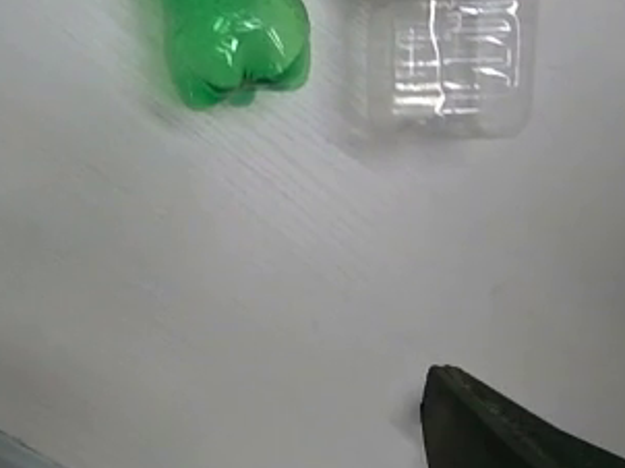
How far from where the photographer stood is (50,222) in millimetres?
377

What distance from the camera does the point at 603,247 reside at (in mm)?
453

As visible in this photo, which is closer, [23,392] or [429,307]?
[23,392]

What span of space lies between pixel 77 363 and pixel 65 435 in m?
0.039

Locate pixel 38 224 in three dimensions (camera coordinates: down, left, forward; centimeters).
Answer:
(-0.5, 13.0, 37.6)

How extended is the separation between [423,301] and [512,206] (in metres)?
0.067

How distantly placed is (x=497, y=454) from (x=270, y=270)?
30.2cm

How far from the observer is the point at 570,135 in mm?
437

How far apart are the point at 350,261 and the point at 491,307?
0.272 ft

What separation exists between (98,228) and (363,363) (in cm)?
15.4

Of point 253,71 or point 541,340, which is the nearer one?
point 253,71

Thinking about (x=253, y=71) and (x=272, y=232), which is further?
(x=272, y=232)

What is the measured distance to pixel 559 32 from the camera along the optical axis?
0.427m

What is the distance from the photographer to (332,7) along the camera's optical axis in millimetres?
396

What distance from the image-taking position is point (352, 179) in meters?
0.412

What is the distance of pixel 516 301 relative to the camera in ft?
1.462

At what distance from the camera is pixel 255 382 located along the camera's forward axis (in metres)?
0.416

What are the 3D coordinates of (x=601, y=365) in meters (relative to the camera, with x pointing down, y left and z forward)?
(0.074, -0.159, 0.465)

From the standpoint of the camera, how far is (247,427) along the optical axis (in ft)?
1.375

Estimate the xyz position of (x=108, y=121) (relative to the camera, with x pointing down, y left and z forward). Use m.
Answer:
(-0.053, 0.096, 0.377)

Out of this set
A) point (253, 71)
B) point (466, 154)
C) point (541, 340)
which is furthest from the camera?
point (541, 340)

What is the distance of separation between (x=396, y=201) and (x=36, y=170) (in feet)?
0.584

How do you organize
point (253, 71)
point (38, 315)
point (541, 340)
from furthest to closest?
point (541, 340) → point (38, 315) → point (253, 71)
